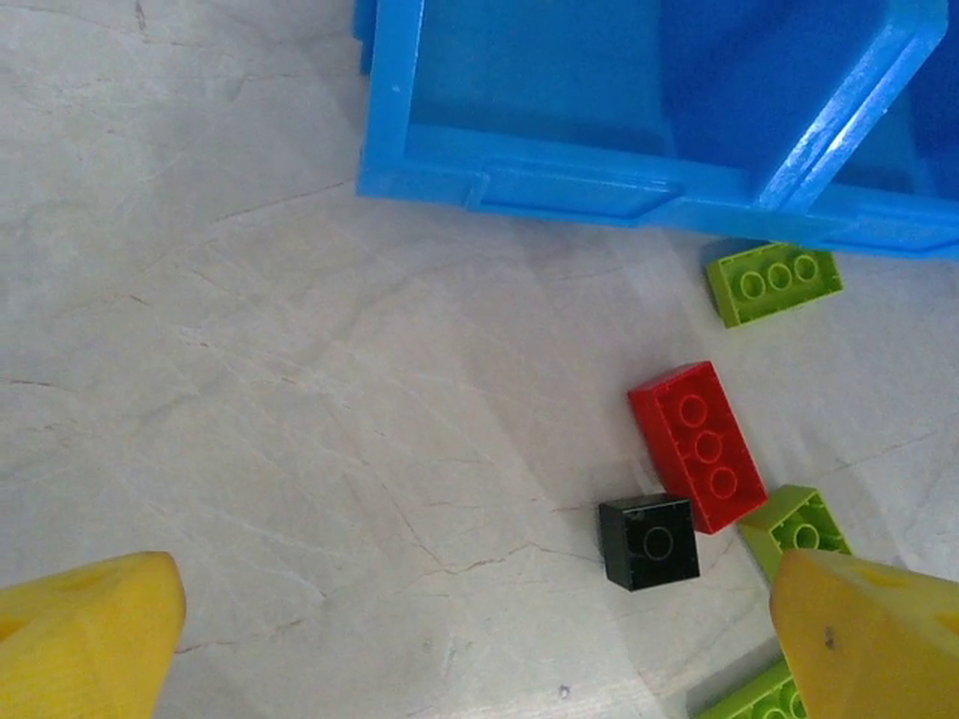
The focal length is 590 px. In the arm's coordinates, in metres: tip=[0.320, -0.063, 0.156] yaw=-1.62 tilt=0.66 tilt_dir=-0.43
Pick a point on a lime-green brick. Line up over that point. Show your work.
Lime-green brick: pixel (770, 695)
Going straight down, the gripper lands at: (373, 506)
Gap right in the image ≈ 0.167 m
Gap up in the image ≈ -0.083 m
Image right, in the arm's axes = (cos(yaw), sin(yaw)) = (cos(-1.62), sin(-1.62)) = (-0.049, -0.999)
Image up, in the arm's axes = (-sin(yaw), cos(yaw)) = (0.999, -0.049)
Move = gap right · image right + gap up · image up = 0.167 · (-0.049, -0.999) + (-0.083) · (0.999, -0.049) = (-0.091, -0.163) m
Target = tip + move = (0.320, -0.063) + (-0.091, -0.163) = (0.229, -0.226) m
Length of the move = √((-0.091)² + (-0.163)²) = 0.187 m
Lined up already (within 0.02 m)? 0.187 ≥ 0.02, so no
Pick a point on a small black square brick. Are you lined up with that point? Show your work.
Small black square brick: pixel (648, 532)
Going straight down, the gripper lands at: (373, 506)
Gap right in the image ≈ 0.104 m
Gap up in the image ≈ -0.011 m
Image right, in the arm's axes = (cos(yaw), sin(yaw)) = (cos(-1.62), sin(-1.62)) = (-0.049, -0.999)
Image up, in the arm's axes = (-sin(yaw), cos(yaw)) = (0.999, -0.049)
Move = gap right · image right + gap up · image up = 0.104 · (-0.049, -0.999) + (-0.011) · (0.999, -0.049) = (-0.016, -0.103) m
Target = tip + move = (0.320, -0.063) + (-0.016, -0.103) = (0.304, -0.166) m
Length of the move = √((-0.016)² + (-0.103)²) = 0.104 m
Lined up (within 0.02 m)? 0.104 ≥ 0.02, so no
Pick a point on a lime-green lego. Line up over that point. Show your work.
Lime-green lego: pixel (757, 283)
Going straight down, the gripper lands at: (373, 506)
Gap right in the image ≈ 0.171 m
Gap up in the image ≈ 0.096 m
Image right, in the arm's axes = (cos(yaw), sin(yaw)) = (cos(-1.62), sin(-1.62)) = (-0.049, -0.999)
Image up, in the arm's axes = (-sin(yaw), cos(yaw)) = (0.999, -0.049)
Move = gap right · image right + gap up · image up = 0.171 · (-0.049, -0.999) + 0.096 · (0.999, -0.049) = (0.088, -0.176) m
Target = tip + move = (0.320, -0.063) + (0.088, -0.176) = (0.408, -0.239) m
Length of the move = √(0.088² + (-0.176)²) = 0.197 m
Lined up already (within 0.02 m)? 0.197 ≥ 0.02, so no
